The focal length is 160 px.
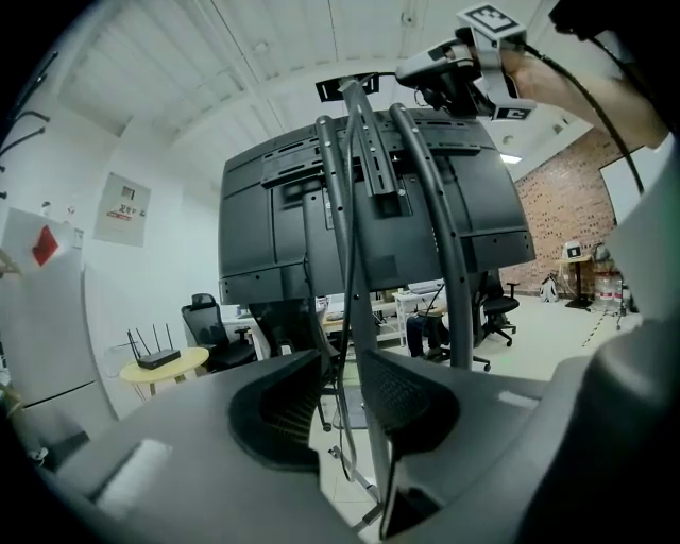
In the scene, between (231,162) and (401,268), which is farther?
(231,162)

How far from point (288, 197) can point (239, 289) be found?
342 millimetres

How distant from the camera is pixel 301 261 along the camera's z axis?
45.3 centimetres

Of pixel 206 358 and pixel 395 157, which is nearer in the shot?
pixel 395 157

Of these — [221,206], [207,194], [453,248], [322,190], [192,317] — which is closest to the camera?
[453,248]

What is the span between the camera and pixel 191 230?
5.032 ft

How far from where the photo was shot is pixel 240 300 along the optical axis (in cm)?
47.2

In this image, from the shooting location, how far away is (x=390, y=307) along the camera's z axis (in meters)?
2.059

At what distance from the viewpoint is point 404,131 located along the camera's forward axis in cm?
30.2

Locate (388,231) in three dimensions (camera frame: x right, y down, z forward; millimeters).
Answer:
(125, -107, 389)

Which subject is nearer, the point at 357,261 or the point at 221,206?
the point at 357,261

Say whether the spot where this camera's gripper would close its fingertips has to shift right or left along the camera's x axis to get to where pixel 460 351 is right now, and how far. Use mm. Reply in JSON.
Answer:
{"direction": "right", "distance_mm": 240}

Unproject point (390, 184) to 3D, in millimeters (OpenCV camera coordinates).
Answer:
(119, -206, 334)

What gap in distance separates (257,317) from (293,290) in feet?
2.614

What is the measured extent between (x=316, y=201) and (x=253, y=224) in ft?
0.799

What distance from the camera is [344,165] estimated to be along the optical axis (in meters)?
0.332

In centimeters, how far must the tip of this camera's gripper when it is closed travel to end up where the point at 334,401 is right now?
150.6

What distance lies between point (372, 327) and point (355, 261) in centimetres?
13.4

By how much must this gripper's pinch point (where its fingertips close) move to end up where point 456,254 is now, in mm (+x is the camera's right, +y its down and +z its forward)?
(218, -90, 158)

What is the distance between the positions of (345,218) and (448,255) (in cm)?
21.5

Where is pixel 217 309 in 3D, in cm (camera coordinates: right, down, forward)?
(-148.6, 44.5, 166.3)

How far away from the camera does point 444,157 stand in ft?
1.286

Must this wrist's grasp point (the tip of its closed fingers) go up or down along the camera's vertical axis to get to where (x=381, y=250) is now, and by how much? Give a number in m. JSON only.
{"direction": "up", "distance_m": 0.111}

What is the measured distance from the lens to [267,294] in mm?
449

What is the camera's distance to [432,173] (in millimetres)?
278

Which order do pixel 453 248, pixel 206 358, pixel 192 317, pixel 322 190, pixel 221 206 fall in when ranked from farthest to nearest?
pixel 192 317, pixel 206 358, pixel 221 206, pixel 322 190, pixel 453 248

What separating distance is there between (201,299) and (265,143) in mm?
1750
